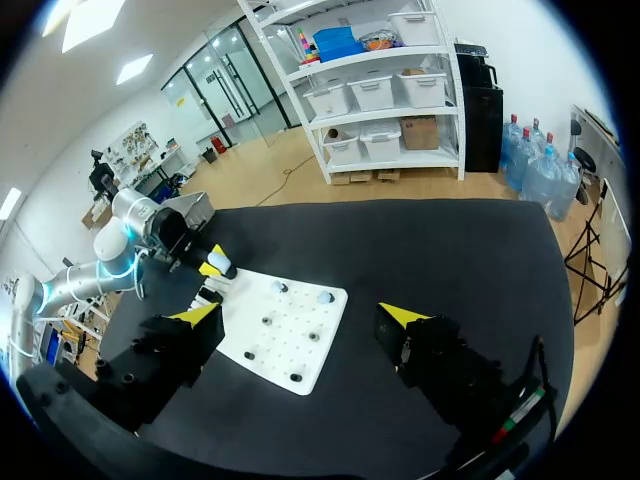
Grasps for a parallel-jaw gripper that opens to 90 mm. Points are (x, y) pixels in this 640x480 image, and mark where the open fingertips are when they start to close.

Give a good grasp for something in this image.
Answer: [[276, 299], [282, 279]]

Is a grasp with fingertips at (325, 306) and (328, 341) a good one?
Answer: No

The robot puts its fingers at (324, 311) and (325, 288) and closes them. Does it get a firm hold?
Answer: Yes

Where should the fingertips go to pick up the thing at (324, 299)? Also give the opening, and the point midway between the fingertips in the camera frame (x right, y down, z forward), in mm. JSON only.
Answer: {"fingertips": [[324, 288], [325, 310]], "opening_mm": 35, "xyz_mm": [26, 93, 287]}

